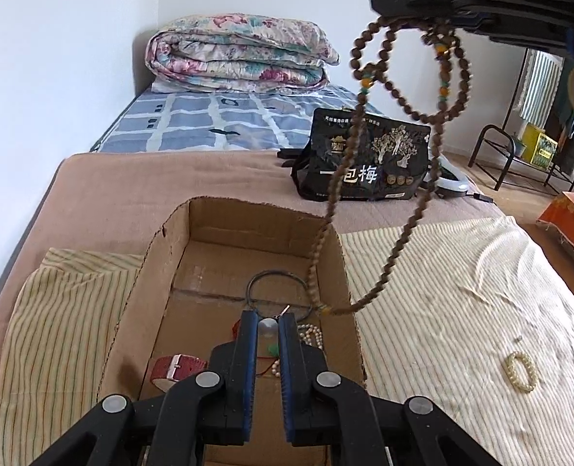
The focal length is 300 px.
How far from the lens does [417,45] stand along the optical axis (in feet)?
4.853

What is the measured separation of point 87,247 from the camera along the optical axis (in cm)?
30.8

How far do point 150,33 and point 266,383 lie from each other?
1.406 m

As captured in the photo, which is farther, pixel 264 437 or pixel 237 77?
pixel 237 77

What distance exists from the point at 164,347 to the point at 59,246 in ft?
0.680

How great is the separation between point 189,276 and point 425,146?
0.446 m

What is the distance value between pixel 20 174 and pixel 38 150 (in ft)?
0.227

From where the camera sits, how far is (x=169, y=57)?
0.882 metres

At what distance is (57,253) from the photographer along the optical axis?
0.282 m

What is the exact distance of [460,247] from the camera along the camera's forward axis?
0.442 metres

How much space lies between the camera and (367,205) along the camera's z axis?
0.498 meters

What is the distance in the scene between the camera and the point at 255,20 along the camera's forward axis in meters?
0.900

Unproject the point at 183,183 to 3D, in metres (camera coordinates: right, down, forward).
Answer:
(-0.165, -0.080, 0.455)

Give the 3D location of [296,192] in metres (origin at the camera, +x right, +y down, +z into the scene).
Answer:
(0.016, -0.066, 0.489)

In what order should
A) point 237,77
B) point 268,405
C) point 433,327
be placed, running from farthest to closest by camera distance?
point 237,77 > point 433,327 > point 268,405

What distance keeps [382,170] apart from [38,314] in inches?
20.74

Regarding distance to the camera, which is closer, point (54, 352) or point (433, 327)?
point (54, 352)

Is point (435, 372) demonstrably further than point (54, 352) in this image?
Yes

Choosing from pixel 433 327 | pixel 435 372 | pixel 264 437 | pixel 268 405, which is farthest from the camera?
pixel 433 327

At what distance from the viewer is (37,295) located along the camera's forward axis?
234 millimetres

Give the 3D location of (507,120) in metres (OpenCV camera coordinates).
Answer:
(1.476, -0.754, 1.494)

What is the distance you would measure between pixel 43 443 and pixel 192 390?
0.222 meters

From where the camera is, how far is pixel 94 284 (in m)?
0.265
